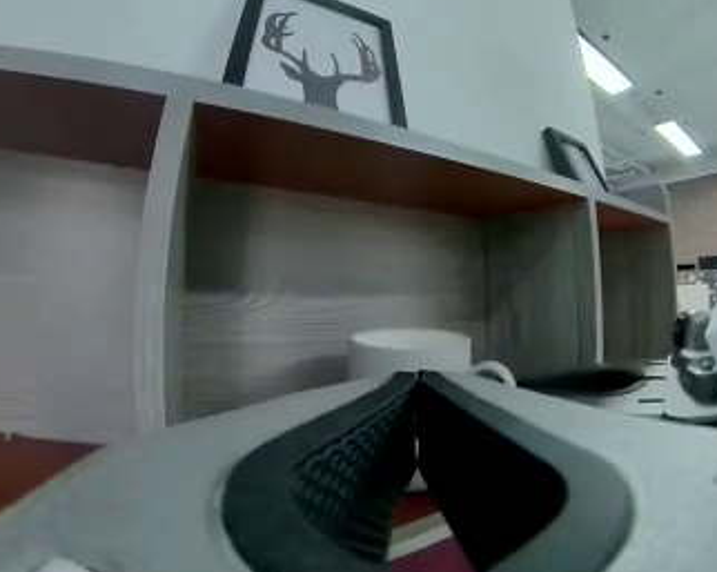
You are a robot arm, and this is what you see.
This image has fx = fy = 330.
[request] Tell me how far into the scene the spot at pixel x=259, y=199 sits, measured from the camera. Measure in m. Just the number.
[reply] 0.266
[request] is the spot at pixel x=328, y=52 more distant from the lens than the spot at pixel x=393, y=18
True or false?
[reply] False.
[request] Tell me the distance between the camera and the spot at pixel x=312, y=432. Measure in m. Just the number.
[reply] 0.081
